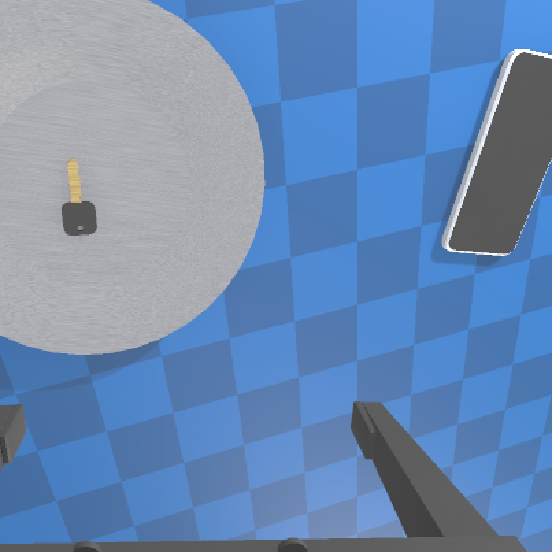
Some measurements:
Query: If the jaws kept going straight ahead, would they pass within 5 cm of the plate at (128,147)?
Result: no
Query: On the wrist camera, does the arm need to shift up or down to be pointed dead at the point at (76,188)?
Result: up
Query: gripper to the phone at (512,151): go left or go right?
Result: right
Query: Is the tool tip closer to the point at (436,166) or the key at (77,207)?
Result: the key at (77,207)
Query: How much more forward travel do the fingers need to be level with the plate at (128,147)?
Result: around 24.8 cm
